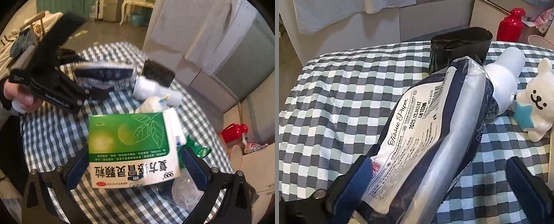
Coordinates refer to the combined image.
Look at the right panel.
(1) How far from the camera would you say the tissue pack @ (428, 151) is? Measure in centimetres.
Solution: Roughly 8.3 centimetres from the viewpoint.
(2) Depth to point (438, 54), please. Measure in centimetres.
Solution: That's 16.2 centimetres.
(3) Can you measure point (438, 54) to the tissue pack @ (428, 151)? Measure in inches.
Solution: Roughly 4.3 inches.
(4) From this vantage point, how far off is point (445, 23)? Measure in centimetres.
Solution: Looks like 114.3 centimetres.
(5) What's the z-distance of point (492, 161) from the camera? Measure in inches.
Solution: Its depth is about 5.3 inches.
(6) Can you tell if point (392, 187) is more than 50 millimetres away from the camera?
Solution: Yes
